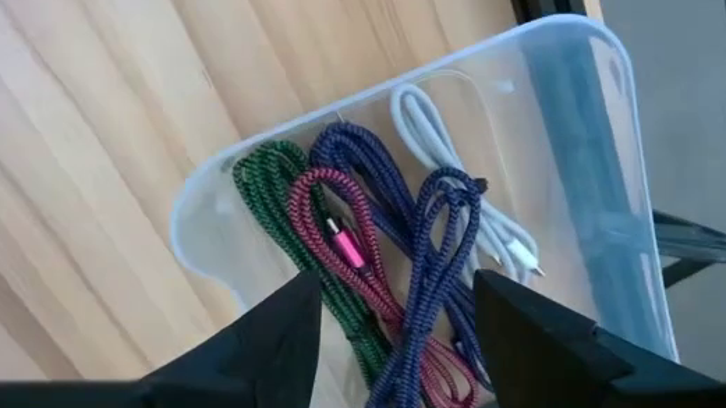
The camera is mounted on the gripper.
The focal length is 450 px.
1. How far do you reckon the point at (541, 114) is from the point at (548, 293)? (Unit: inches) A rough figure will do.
4
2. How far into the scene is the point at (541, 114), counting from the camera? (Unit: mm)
216
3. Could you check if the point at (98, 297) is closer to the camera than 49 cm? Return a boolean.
true
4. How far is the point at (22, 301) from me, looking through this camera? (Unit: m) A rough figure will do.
0.19
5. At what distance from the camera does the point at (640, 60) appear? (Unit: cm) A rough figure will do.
111
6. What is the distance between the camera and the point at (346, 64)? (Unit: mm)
194
